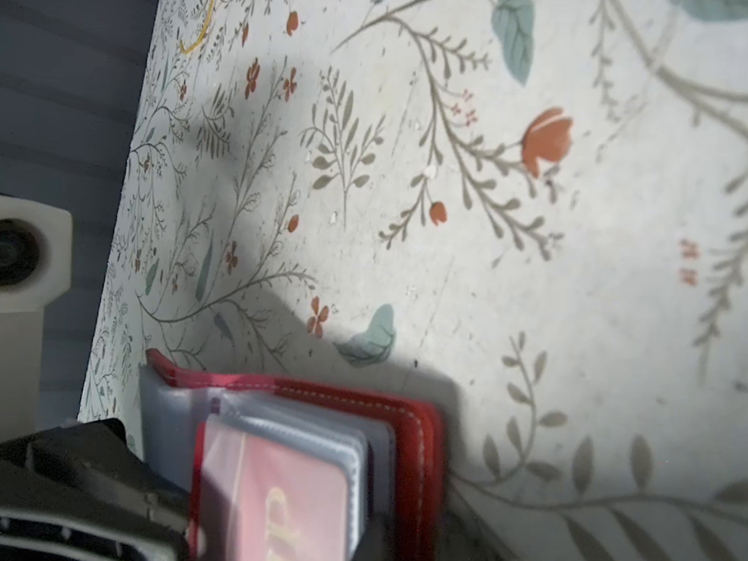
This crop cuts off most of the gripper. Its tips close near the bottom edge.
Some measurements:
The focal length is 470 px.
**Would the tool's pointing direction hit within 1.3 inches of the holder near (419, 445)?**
Yes

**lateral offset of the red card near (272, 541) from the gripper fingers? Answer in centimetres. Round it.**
3 centimetres to the left

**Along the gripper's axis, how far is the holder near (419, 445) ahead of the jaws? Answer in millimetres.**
About 6 millimetres

